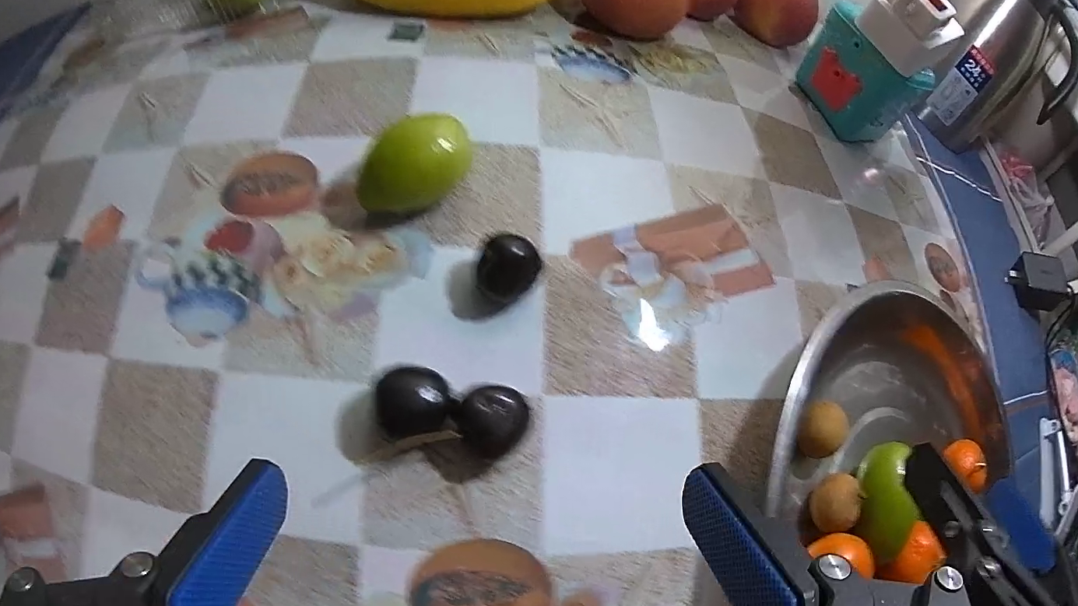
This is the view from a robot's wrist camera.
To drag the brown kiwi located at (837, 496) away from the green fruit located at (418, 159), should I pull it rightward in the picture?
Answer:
Yes
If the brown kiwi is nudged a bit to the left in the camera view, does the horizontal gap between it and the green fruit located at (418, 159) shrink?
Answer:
Yes
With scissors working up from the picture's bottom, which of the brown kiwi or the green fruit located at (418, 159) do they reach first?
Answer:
The brown kiwi
